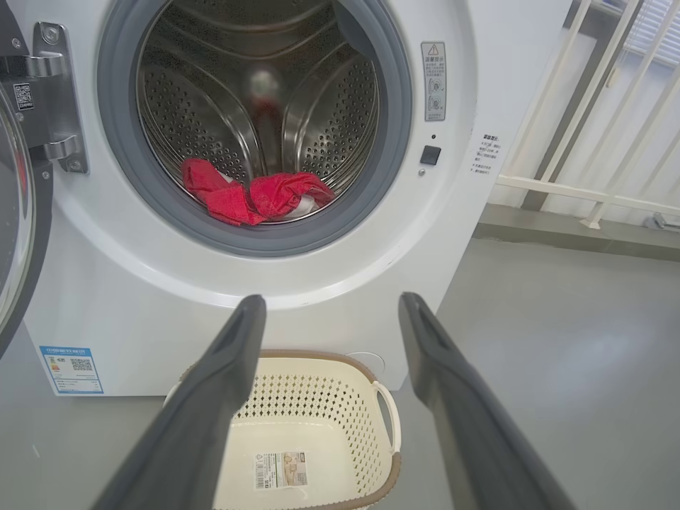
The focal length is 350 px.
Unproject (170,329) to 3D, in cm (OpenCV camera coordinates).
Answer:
(-24.2, 10.7, 47.9)

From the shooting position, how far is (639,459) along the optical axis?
71.8 cm

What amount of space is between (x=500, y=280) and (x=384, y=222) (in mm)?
952

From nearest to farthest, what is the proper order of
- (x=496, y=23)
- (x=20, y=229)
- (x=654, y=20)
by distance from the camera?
(x=20, y=229) < (x=496, y=23) < (x=654, y=20)

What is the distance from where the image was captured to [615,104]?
4.360ft

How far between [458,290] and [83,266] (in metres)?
1.012

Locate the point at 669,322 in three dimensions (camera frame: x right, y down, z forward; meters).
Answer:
(1.267, 0.259, 1.286)

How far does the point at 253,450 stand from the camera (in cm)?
51.4

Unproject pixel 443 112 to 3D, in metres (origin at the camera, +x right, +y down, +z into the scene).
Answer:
(0.119, -0.162, 0.403)

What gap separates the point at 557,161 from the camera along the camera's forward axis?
139.7 cm

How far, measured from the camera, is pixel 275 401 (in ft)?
1.835

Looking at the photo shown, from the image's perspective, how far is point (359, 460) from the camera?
54.3cm

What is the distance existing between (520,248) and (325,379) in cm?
121.5

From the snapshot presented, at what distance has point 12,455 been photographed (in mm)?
414

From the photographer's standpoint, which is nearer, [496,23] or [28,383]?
[496,23]

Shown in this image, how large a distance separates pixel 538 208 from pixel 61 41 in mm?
1689

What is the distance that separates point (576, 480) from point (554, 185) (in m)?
1.163

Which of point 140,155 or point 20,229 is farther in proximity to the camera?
point 140,155

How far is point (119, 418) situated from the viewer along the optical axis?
498 mm

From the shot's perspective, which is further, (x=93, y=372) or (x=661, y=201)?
(x=661, y=201)

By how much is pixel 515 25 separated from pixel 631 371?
3.589 ft

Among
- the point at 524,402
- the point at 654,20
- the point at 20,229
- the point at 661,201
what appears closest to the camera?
the point at 20,229

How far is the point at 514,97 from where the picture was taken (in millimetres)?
377
